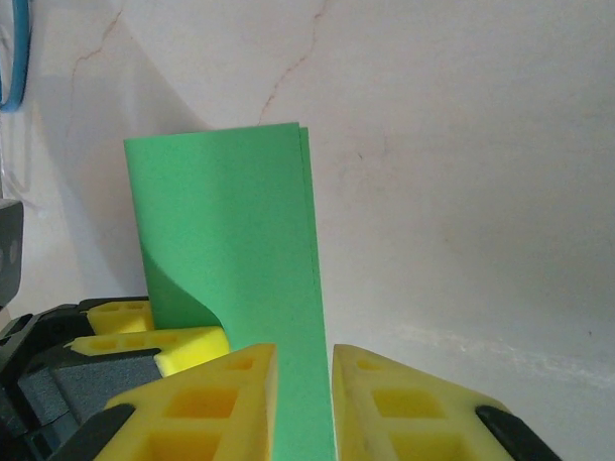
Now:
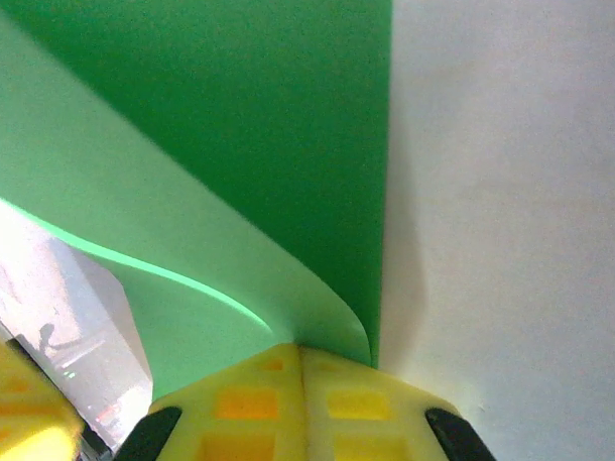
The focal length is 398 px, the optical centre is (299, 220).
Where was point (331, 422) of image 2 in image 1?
on the gripper
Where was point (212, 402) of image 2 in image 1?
on the gripper
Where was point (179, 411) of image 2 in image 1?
on the gripper
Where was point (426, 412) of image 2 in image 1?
on the gripper
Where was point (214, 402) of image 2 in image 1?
on the gripper
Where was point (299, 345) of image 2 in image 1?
on the gripper
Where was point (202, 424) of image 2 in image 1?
on the gripper
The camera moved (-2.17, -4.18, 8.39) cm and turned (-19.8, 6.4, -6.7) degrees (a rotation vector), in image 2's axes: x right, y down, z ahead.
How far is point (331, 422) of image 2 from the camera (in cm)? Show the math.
In image 1: it moves with the camera, so can't triangulate
Estimated depth ≈ 6.0 cm
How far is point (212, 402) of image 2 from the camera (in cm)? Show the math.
In image 1: it moves with the camera, so can't triangulate
Estimated depth ≈ 6.6 cm
